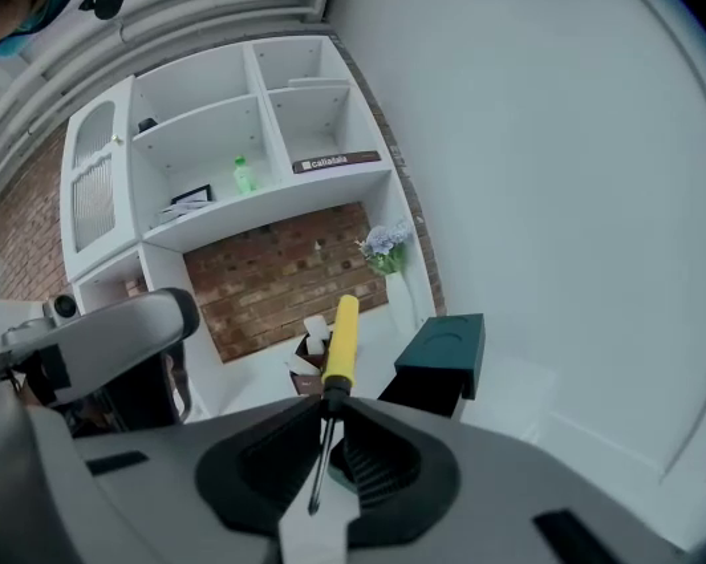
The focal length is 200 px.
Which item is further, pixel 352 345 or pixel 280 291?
pixel 280 291

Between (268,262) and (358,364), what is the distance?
0.50 m

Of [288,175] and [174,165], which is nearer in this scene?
[288,175]

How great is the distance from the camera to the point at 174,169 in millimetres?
522

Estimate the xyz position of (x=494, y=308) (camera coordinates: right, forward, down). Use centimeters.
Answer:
(55.6, 70.4, 9.4)

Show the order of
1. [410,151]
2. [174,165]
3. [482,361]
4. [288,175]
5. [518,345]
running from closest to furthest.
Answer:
1. [482,361]
2. [288,175]
3. [174,165]
4. [518,345]
5. [410,151]

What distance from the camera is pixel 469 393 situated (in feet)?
0.97

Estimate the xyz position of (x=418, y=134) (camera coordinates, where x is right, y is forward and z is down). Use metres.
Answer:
(0.290, 0.761, -0.637)

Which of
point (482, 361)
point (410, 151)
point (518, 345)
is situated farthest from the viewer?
point (410, 151)

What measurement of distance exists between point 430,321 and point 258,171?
2.507 feet

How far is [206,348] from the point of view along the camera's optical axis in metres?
0.52

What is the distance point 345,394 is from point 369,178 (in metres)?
0.61

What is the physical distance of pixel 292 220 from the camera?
2.481 feet

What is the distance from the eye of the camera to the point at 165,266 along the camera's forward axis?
16.86 inches

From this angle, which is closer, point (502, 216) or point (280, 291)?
point (502, 216)

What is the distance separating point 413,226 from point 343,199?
0.28 meters

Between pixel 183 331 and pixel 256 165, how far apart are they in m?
0.79

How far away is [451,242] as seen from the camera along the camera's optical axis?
2.722 feet

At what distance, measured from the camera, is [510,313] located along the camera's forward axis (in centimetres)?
63.8

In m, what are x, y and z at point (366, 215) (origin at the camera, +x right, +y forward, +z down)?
(0.062, 0.856, -0.288)

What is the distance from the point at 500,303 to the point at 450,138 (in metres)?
0.63

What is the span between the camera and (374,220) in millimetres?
739

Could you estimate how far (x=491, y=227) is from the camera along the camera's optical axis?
2.055ft
